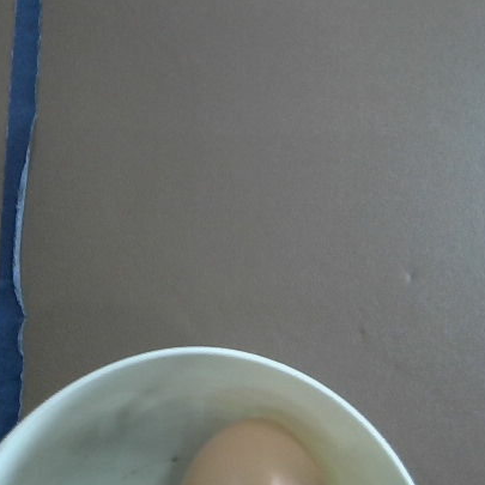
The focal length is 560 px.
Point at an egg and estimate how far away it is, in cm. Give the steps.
Location: (247, 474)
Edges: (189, 467), (317, 467)
Size in pixels = 317 − 189 = 128 px
Physical size ≈ 3.7 cm
Depth = focal length × physical size / size in pixels = 560 × 3.7 / 128 = 16.2 cm
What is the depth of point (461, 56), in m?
0.239
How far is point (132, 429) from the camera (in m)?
0.168
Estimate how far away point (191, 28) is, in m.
0.224
